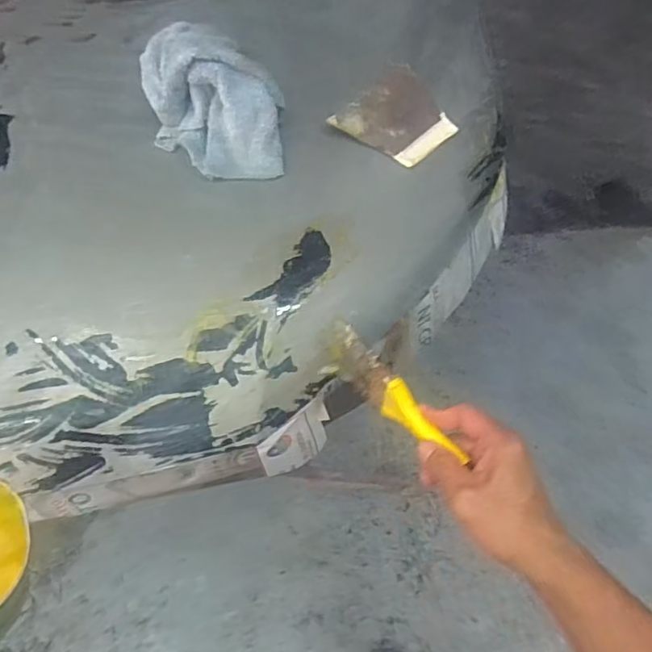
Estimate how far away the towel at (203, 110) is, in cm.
59.3
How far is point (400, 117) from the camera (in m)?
0.65
